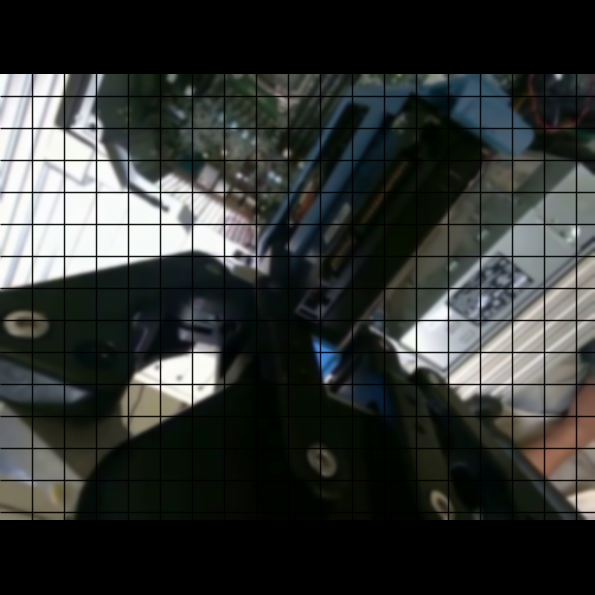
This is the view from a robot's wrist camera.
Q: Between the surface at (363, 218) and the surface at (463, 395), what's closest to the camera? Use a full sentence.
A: Of the surface at (363, 218) and the surface at (463, 395), nearest the camera position is the surface at (363, 218).
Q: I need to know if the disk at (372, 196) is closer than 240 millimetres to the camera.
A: yes
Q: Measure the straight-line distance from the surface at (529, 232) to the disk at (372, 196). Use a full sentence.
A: Between the surface at (529, 232) and the disk at (372, 196), the distance is 273 millimetres.
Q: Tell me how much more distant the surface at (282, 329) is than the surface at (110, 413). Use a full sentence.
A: Seen from the camera, the surface at (282, 329) lies further off than the surface at (110, 413) by about 27 millimetres.
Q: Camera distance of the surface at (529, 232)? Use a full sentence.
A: The surface at (529, 232) lies at roughly 311 millimetres from the camera.
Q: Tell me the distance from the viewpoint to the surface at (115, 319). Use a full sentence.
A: In this image, the depth of the surface at (115, 319) is roughly 76 millimetres.
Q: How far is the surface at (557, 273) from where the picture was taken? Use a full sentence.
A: As far as I can tell, the surface at (557, 273) is 328 millimetres from the camera.
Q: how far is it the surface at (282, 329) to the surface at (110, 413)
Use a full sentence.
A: The distance from the surface at (282, 329) to the surface at (110, 413) is 43 millimetres.
